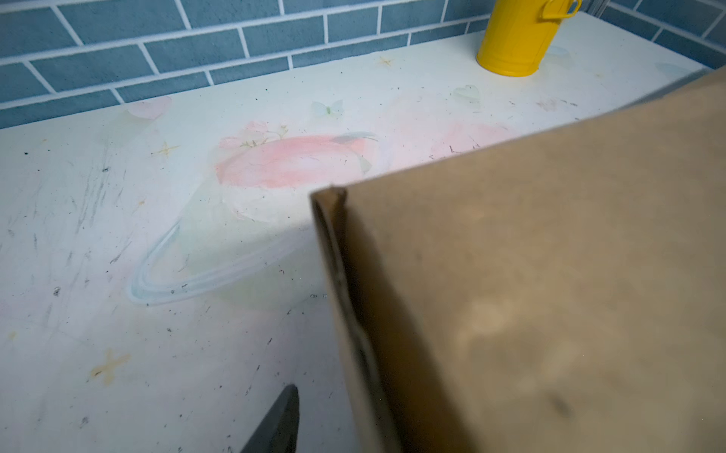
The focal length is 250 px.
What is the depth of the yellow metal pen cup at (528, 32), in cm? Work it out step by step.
True size ≈ 8.6 cm
Edge pixels: (490, 19), (551, 41)
Size in pixels = √((551 - 490)² + (41 - 19)²) = 65 px
Distance = focal length · true size / size in pixels = 250 · 8.6 / 65 = 33.1 cm
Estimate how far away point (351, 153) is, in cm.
29.0
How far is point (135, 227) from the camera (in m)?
0.238
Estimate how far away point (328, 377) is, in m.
0.172
